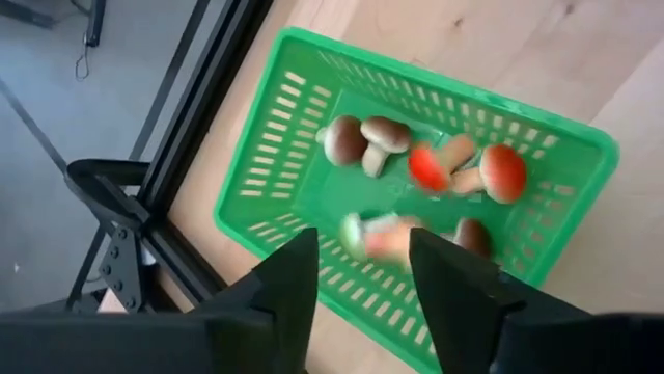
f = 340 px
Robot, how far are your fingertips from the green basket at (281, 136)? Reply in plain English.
It's 0.109 m.

